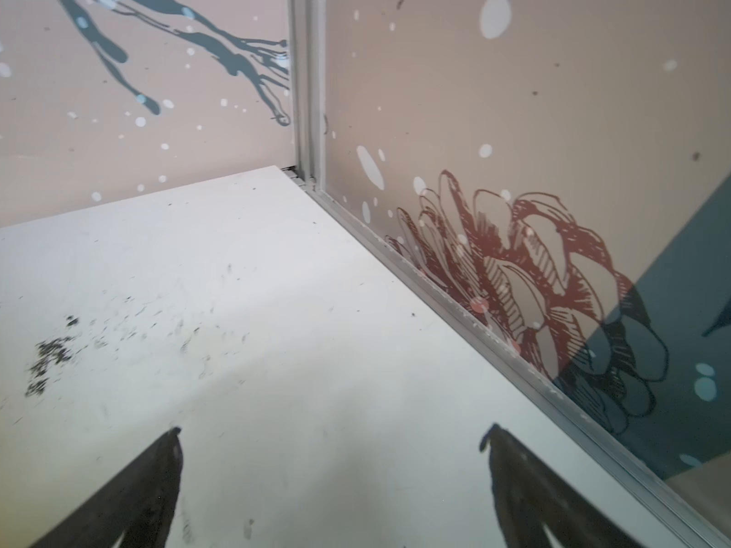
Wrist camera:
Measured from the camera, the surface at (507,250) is 28 centimeters away.
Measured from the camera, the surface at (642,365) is 23 centimeters away.
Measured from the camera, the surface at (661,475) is 25 centimeters away.
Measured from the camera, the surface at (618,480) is 20 centimeters away.
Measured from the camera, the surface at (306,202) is 40 centimeters away.
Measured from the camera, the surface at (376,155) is 38 centimeters away.
